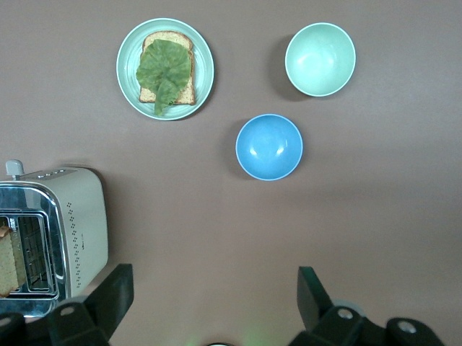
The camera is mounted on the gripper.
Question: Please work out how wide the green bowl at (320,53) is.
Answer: 13.3 cm

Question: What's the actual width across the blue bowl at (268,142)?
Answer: 13.7 cm

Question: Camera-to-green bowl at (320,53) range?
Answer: 57.4 cm

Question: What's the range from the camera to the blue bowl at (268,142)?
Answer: 61.1 cm

